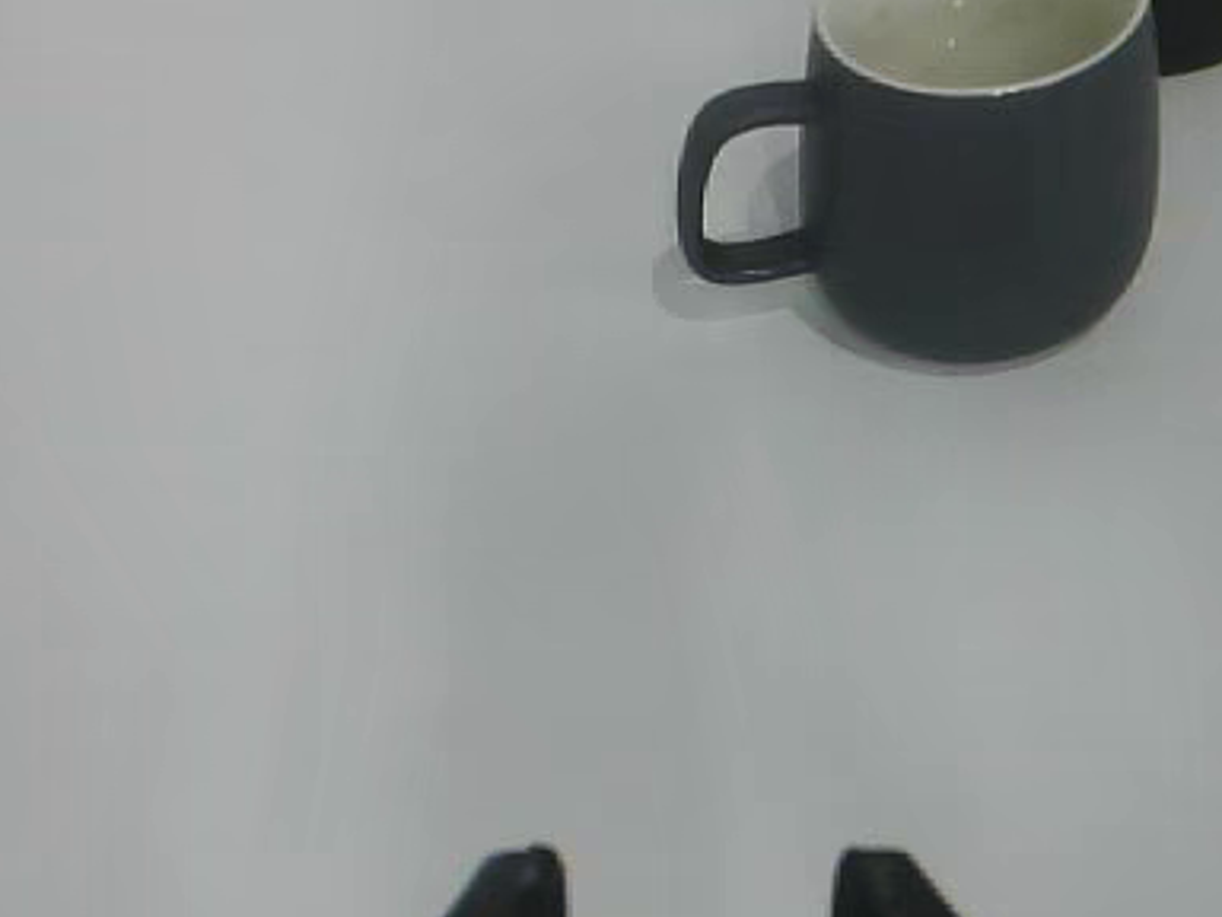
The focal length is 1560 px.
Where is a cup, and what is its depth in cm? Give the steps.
Location: (975, 106)
Endpoints: (688, 136), (1156, 136)
Span in pixels = 1156 - 688 = 468 px
Actual span ≈ 11.2 cm
Distance = focal length * actual span / span in pixels = 1560 * 11.2 / 468 = 37.3 cm
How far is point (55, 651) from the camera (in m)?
0.38
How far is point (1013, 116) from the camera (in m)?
0.35
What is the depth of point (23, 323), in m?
0.47
